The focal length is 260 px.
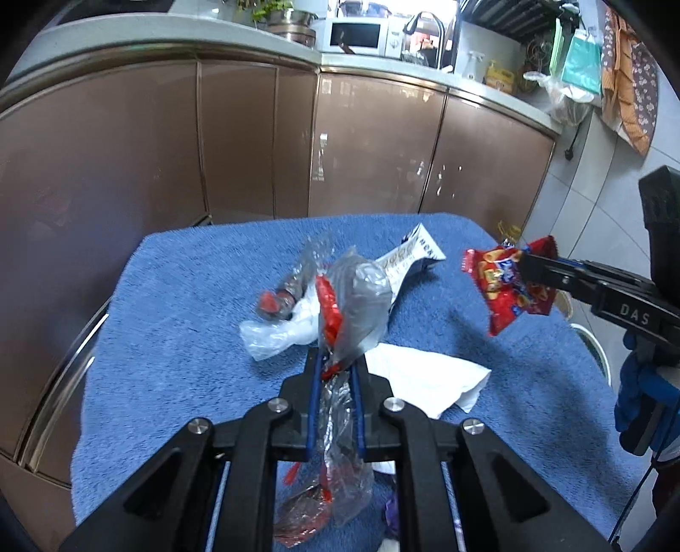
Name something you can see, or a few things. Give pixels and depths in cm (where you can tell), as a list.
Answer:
- tissue [429, 378]: 17.2 cm
- blue towel [179, 340]: 20.4 cm
- clear wrapper [361, 305]

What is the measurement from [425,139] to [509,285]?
2.592 ft

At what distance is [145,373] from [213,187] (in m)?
0.389

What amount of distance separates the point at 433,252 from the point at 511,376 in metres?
0.164

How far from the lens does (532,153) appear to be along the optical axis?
0.640m

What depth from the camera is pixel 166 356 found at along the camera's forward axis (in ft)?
0.622

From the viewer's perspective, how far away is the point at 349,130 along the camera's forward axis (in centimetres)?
80.2

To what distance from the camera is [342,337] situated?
0.095 metres

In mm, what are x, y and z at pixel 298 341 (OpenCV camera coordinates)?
(-29, 44, 204)

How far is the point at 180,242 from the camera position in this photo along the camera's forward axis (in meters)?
0.308

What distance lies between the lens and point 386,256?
250 millimetres

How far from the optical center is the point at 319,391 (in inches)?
3.39

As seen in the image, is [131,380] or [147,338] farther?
[147,338]

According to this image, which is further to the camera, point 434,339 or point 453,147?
point 453,147

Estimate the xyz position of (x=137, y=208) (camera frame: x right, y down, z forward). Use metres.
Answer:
(-0.281, -0.110, 0.280)

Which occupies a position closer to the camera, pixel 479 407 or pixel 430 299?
pixel 479 407

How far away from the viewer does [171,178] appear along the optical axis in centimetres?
32.9

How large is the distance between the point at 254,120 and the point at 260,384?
555 mm
